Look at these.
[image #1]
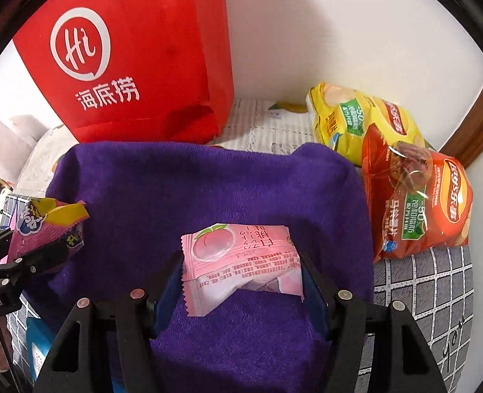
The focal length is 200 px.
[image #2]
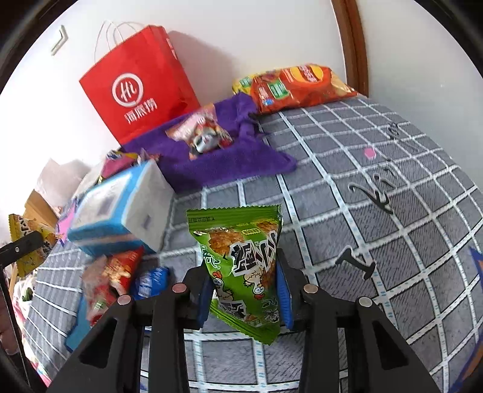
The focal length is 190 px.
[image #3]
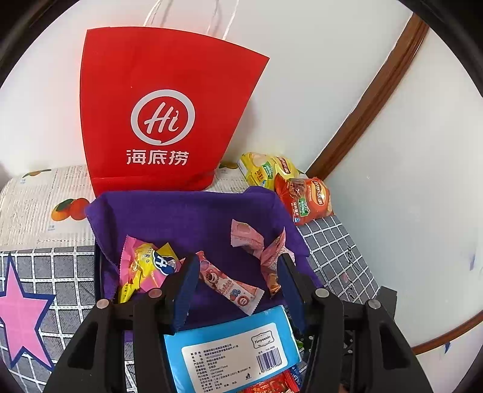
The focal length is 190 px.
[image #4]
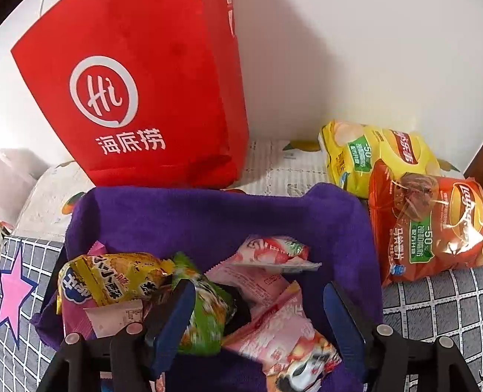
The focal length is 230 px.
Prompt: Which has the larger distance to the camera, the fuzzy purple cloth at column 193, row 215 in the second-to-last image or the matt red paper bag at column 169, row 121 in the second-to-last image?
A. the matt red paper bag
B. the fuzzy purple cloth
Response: B.

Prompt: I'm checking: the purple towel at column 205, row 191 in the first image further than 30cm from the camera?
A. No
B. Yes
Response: A.

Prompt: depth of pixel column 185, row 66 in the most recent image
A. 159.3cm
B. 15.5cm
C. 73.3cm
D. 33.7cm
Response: B.

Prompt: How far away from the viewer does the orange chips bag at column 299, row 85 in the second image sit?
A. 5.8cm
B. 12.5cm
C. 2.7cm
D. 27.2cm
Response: D.

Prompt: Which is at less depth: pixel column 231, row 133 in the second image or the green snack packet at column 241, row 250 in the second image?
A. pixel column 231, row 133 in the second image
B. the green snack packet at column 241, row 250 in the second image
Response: B.

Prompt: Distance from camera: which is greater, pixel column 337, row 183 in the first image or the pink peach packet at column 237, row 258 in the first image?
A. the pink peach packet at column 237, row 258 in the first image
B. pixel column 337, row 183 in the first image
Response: B.

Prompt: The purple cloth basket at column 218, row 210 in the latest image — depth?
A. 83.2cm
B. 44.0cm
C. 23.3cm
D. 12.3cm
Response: C.

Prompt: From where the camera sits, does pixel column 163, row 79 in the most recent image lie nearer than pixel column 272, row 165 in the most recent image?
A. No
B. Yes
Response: B.

